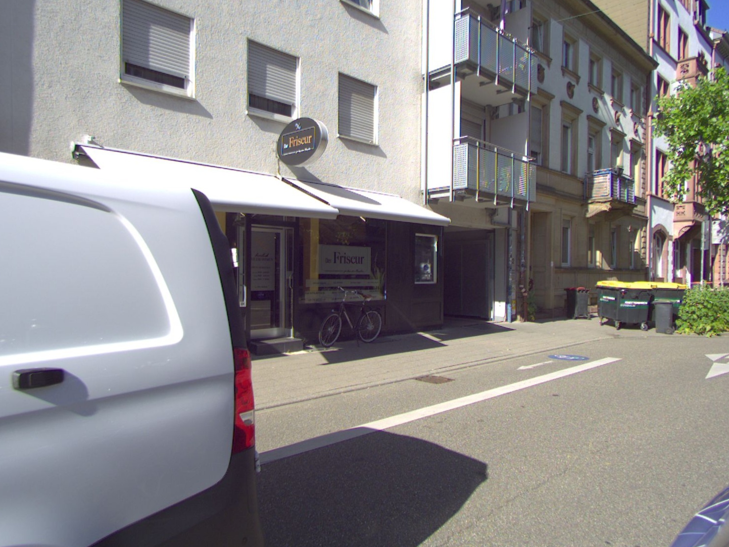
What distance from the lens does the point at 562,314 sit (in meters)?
17.5

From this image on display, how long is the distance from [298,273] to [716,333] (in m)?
12.1

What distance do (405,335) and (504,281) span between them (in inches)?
204

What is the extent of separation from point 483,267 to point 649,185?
13.3m

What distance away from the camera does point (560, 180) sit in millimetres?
17596

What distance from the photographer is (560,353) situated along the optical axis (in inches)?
407

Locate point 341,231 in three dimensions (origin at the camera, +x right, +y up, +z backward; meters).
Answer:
(-0.59, 1.04, -12.69)

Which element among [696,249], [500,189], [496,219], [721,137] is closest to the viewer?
[500,189]

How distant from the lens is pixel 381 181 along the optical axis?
36.9 feet

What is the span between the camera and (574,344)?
1170cm

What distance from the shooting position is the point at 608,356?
32.5 feet

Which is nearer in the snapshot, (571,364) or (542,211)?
(571,364)

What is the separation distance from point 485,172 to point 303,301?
17.6ft

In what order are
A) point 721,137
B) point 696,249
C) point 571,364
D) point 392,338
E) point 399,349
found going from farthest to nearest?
point 696,249, point 721,137, point 392,338, point 399,349, point 571,364

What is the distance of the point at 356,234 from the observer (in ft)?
41.3

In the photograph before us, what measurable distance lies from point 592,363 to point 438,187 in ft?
16.6

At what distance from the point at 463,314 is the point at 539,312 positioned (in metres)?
2.42

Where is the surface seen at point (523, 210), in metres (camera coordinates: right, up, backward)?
(4.32, 1.67, -13.91)

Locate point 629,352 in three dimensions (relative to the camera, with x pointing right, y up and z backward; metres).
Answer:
(5.37, -1.55, -10.58)

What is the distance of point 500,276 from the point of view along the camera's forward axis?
15.4 m

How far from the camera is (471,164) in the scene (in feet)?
37.0

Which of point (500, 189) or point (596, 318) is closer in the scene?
point (500, 189)

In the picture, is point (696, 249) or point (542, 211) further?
point (696, 249)
